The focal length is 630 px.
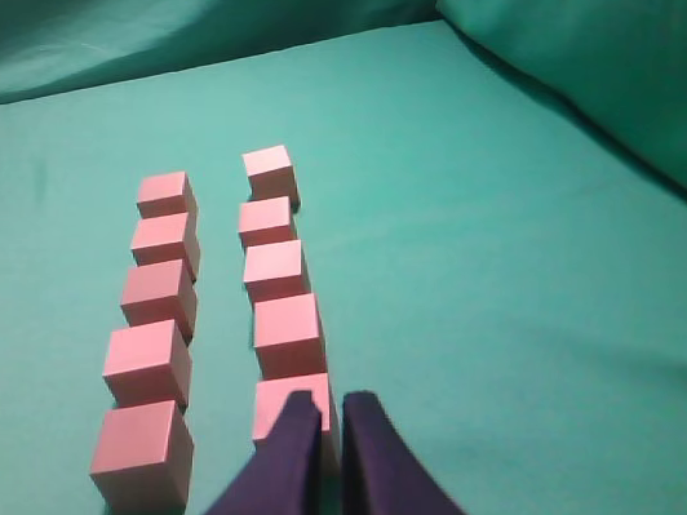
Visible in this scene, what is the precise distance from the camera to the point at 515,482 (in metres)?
0.240

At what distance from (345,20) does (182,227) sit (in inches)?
15.25

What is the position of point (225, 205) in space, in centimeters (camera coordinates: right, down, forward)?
(-7.8, -3.4, 41.6)

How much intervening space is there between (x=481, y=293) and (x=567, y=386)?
6.6cm

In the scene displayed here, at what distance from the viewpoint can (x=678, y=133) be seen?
1.167 ft

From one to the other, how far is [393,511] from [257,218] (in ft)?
0.964

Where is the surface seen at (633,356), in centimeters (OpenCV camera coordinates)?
(12.5, 4.3, 27.9)

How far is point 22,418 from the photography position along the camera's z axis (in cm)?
29.6

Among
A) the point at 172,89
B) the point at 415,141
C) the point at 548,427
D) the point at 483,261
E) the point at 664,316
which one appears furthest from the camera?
the point at 172,89

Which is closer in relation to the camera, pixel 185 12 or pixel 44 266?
pixel 44 266

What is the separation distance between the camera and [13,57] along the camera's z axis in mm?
668

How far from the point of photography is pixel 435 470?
9.78 inches

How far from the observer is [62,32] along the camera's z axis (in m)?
0.657

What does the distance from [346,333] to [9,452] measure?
16.0 centimetres

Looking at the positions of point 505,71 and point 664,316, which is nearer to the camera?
point 664,316

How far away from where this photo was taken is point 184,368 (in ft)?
0.971

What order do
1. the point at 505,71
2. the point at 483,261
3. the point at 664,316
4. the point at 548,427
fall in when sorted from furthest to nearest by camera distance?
the point at 505,71, the point at 483,261, the point at 664,316, the point at 548,427

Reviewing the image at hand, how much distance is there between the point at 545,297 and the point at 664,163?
0.130 meters

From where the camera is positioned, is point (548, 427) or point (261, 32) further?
point (261, 32)

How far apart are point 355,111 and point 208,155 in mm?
122

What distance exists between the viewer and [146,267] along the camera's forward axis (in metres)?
0.336

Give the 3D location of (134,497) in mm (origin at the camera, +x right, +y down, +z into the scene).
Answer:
(-80, 92, 245)

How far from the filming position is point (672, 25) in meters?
0.339
